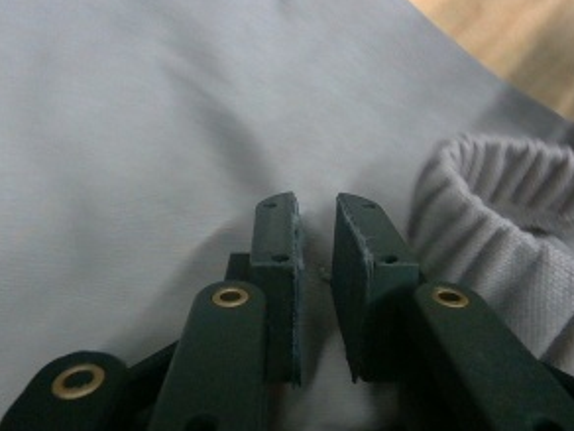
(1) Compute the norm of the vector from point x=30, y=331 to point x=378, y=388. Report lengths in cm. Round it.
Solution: The distance is about 8 cm.
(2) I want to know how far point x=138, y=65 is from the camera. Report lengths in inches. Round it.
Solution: It's about 6 in away.
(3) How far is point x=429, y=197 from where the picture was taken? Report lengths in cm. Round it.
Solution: Depth: 13 cm.
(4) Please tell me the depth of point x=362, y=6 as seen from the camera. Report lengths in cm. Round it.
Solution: 18 cm.
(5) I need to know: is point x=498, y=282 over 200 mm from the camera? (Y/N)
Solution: N
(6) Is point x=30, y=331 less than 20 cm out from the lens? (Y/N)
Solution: Y
